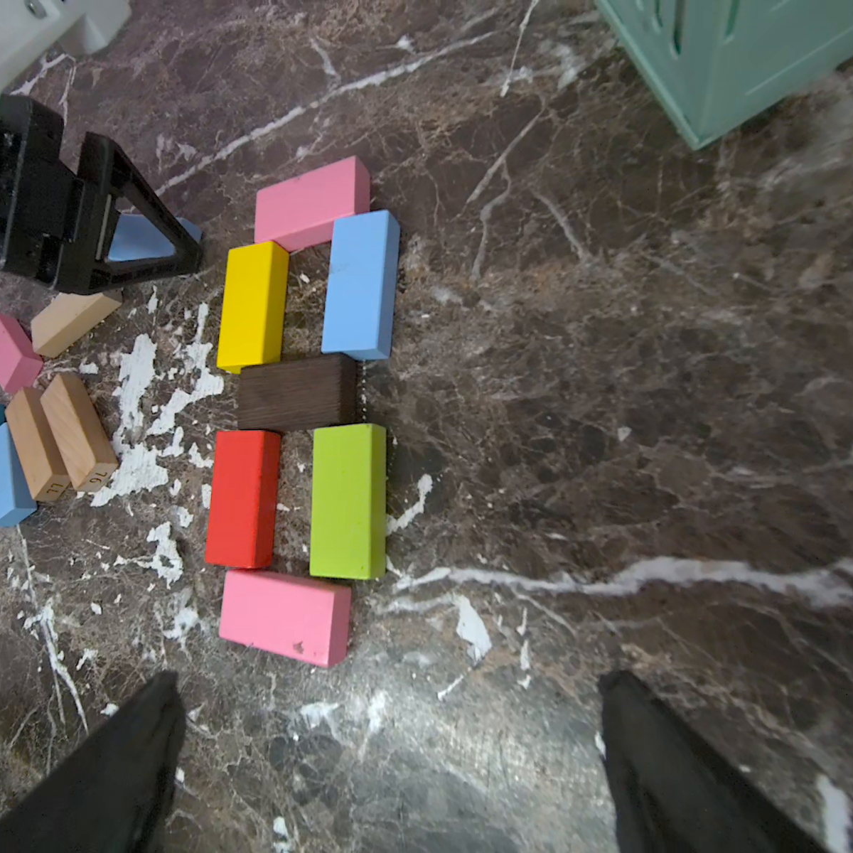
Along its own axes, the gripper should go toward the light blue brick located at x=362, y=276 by 13 mm to the left and 49 mm up.
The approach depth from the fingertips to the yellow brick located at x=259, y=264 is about 190 mm.
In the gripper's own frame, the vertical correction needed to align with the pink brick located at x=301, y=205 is 74 mm up.
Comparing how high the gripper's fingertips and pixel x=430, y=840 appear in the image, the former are higher.
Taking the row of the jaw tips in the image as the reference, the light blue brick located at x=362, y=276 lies above it.
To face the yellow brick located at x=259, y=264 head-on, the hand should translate 68 mm to the left and 48 mm up.
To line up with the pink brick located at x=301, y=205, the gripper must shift left.
